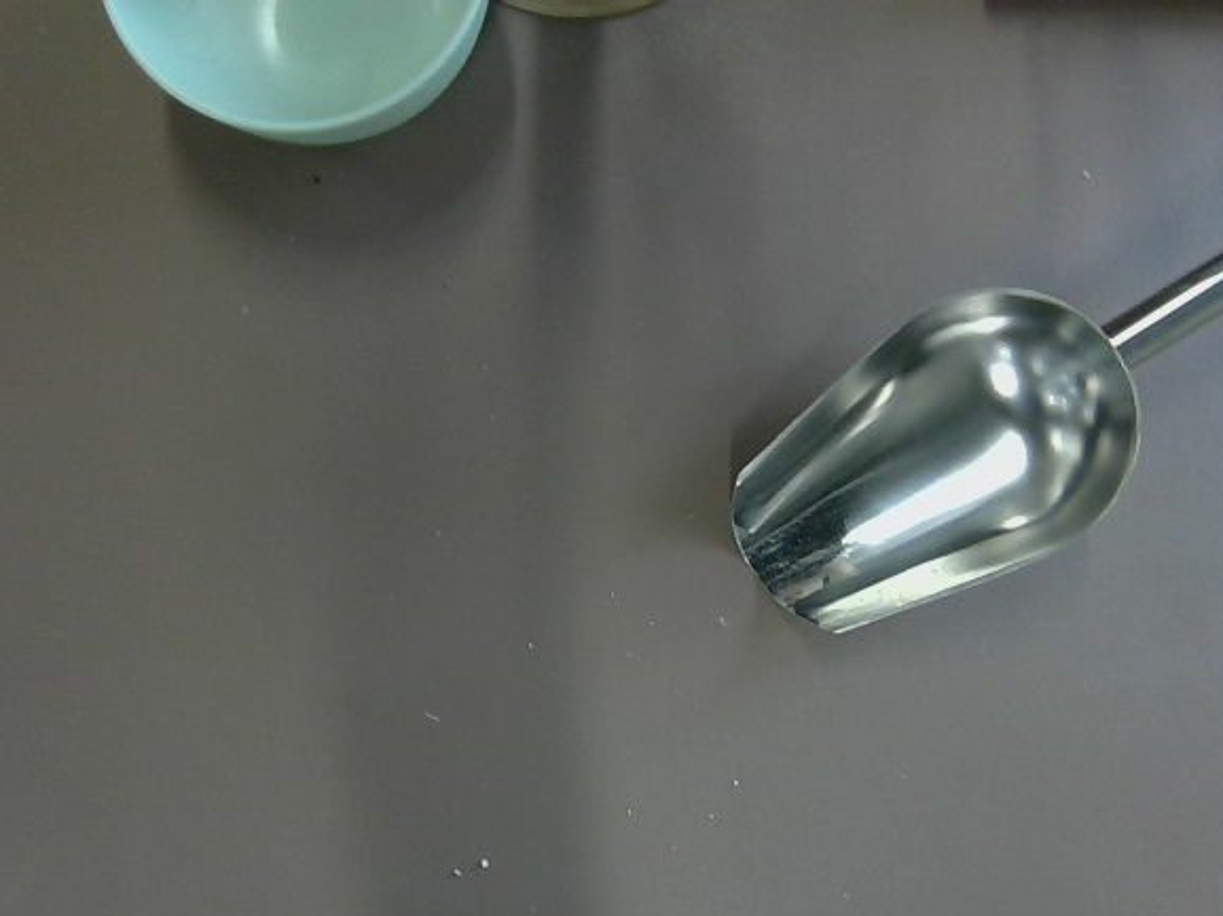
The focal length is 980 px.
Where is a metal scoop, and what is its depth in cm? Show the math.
Pixel: (942, 453)
Edges: (1015, 290), (1101, 514)
Apparent size = sqrt((1101 - 1015)**2 + (514 - 290)**2) = 240 px
Physical size ~ 8.5 cm
Depth = focal length * physical size / apparent size = 980 * 8.5 / 240 = 34.7 cm
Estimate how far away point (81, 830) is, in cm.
37.9
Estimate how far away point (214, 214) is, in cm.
38.0
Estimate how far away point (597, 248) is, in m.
0.380
